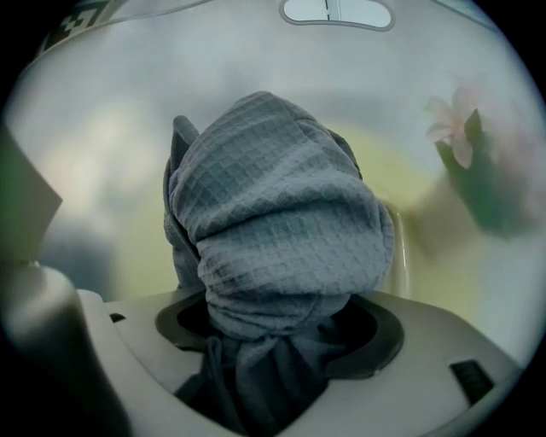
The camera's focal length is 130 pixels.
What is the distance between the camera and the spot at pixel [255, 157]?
Approx. 5.8 cm

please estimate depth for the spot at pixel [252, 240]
Approx. 5.2 cm

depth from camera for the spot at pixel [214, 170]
Approx. 5.7 cm

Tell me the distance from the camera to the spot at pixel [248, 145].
Approx. 5.6 cm

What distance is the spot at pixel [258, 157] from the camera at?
Approx. 5.8 cm

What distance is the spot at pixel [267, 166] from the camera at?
Approx. 5.9 cm

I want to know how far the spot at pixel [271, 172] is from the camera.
Approx. 5.9 cm

